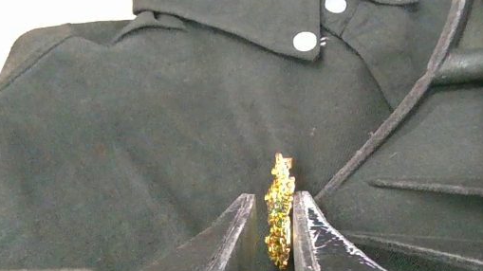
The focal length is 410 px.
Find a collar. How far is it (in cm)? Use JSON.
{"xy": [261, 8], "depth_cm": 21.5}
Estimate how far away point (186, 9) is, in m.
0.211
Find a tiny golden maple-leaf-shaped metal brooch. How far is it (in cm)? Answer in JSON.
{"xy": [283, 186], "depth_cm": 15.9}
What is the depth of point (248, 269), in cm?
13.2
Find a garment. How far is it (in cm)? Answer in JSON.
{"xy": [143, 110], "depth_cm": 18.0}
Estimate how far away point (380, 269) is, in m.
0.080
